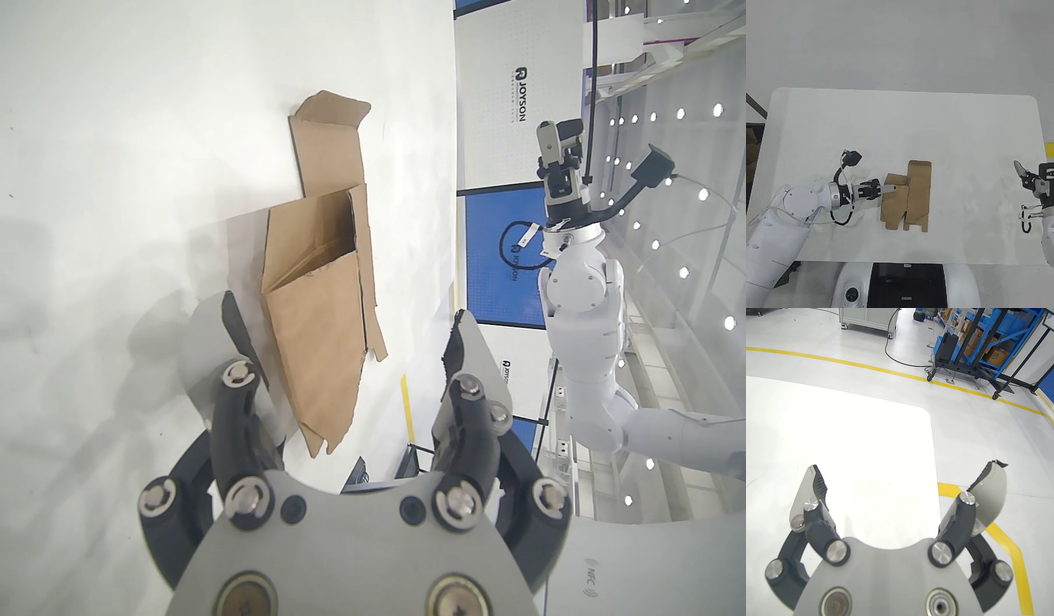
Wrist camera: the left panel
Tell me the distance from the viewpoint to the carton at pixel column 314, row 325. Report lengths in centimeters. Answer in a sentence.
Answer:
Looking through the camera, the carton at pixel column 314, row 325 is about 15.8 centimeters away.
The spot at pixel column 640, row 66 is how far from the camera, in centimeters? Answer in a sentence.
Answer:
The spot at pixel column 640, row 66 has a depth from the camera of 406.5 centimeters.
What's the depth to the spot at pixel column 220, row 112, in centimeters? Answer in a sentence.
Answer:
The camera is separated from the spot at pixel column 220, row 112 by 12.5 centimeters.
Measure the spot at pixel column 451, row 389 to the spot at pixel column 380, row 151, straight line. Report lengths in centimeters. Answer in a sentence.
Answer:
From the spot at pixel column 451, row 389 to the spot at pixel column 380, row 151 it is 25.1 centimeters.
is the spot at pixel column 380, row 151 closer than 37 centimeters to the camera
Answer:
yes
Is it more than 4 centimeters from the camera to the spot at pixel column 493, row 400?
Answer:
yes
